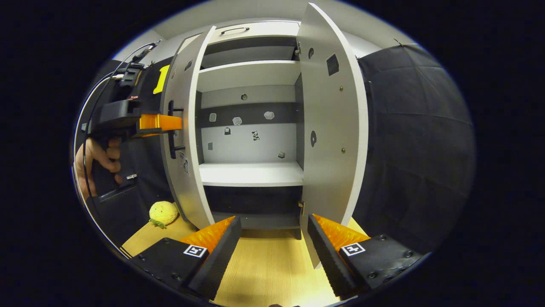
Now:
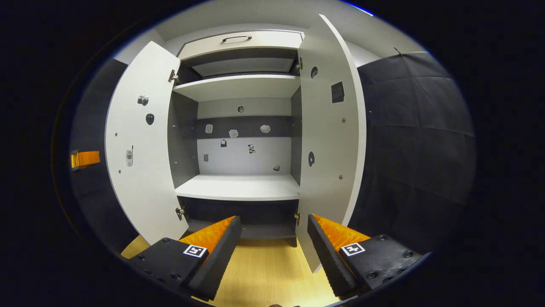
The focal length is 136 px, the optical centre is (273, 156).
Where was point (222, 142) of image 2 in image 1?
[226, 130]
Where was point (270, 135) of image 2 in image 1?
[274, 122]
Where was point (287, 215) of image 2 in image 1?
[290, 204]
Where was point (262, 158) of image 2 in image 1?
[266, 145]
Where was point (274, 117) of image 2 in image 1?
[278, 104]
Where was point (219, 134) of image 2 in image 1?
[223, 123]
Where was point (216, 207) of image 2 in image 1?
[219, 195]
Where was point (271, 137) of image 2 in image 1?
[275, 123]
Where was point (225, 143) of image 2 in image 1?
[228, 131]
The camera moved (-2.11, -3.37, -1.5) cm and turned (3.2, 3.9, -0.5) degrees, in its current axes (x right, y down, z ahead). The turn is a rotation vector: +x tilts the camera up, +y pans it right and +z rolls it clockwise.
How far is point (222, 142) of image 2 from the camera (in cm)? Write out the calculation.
Same point in image 1: (226, 130)
Lens distortion: small
Corrected for the turn = (226, 130) rotated by (-3.2, -3.9, 0.5) degrees = (216, 137)
Disparity in x = 216 - 222 = -6 px, too small to triangulate
Depth by eye ≈ 65.1 cm
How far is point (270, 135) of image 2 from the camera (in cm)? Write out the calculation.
Same point in image 1: (274, 122)
Lens distortion: too large to triangulate
Depth by eye ≈ 66.0 cm
